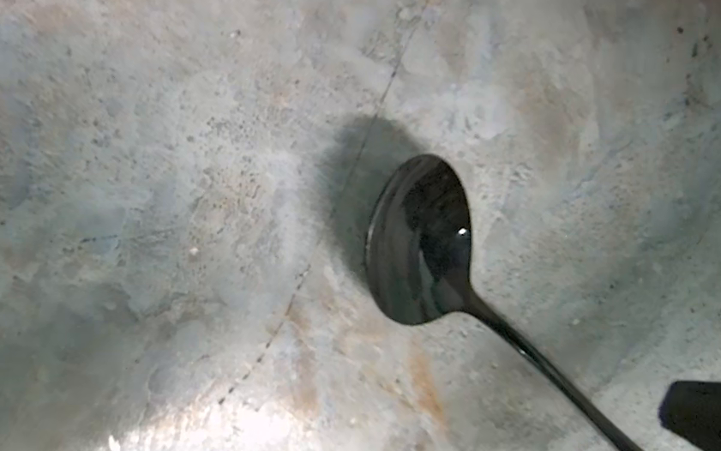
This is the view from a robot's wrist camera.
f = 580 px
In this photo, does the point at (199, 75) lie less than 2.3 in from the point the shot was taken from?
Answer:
no
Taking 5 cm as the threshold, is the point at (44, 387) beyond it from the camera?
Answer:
yes
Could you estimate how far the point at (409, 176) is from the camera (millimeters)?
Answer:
That's 158 mm.
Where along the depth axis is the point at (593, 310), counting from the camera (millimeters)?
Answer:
About 213 mm.
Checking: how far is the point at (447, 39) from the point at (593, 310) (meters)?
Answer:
Looks like 0.101 m.
